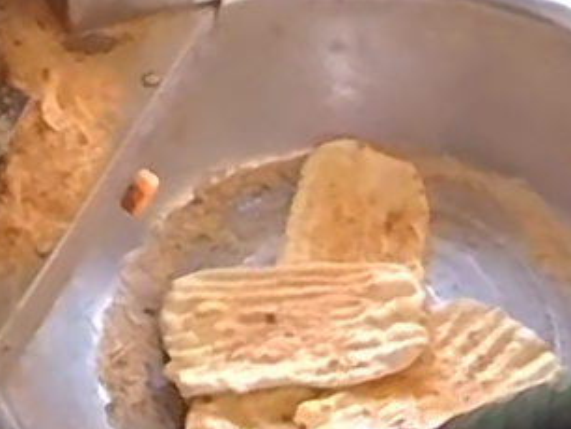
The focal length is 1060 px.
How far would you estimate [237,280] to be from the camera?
1.048 metres

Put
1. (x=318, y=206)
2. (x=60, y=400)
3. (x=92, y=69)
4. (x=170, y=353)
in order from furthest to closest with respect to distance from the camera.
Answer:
(x=318, y=206) > (x=170, y=353) > (x=60, y=400) > (x=92, y=69)

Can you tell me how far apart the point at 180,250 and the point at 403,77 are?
0.295 metres

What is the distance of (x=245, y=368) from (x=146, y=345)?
10.7 centimetres

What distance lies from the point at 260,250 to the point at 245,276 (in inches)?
1.64

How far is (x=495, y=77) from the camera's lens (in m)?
1.059

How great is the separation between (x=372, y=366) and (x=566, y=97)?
1.046 feet

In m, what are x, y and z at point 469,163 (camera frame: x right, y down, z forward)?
(0.192, -0.053, 1.114)

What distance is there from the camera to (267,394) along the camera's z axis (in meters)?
0.957

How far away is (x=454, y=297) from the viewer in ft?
3.443

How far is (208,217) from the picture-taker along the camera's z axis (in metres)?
1.119

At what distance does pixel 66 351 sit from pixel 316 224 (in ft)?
0.991

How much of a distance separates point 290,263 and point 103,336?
0.197 metres

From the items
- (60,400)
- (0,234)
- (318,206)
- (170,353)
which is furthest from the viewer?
(318,206)

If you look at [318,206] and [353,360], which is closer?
[353,360]

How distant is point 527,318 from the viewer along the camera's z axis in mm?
1030

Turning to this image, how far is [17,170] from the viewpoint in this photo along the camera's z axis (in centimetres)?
68.2

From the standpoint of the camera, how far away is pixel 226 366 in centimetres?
97.4

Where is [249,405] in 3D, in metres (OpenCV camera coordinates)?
(-0.033, 0.173, 0.952)

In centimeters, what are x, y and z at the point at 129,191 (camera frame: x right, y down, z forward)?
(-11.7, -1.7, 79.3)

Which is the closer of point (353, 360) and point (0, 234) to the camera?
point (0, 234)

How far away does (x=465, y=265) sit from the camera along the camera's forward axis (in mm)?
1058
